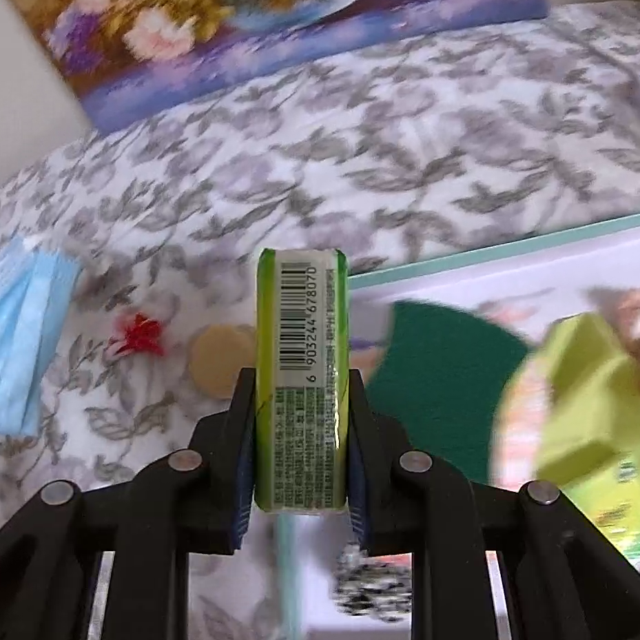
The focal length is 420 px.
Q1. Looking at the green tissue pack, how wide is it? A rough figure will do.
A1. 21mm

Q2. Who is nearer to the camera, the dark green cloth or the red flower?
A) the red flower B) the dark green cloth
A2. B

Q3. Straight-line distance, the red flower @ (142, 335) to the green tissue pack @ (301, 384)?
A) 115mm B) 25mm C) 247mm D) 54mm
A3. C

